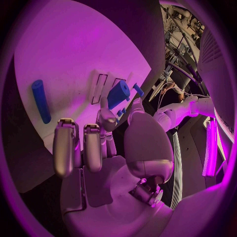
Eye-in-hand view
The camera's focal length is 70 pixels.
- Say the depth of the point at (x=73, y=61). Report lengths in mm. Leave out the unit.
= 61
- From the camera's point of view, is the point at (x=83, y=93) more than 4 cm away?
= yes
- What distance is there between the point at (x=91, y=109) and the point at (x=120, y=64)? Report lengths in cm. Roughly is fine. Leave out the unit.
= 11
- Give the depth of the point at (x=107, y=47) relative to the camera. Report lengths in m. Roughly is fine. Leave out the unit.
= 0.08
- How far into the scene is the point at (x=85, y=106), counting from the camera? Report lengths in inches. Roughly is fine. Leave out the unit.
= 5
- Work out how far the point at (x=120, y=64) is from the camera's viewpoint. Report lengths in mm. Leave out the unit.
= 123
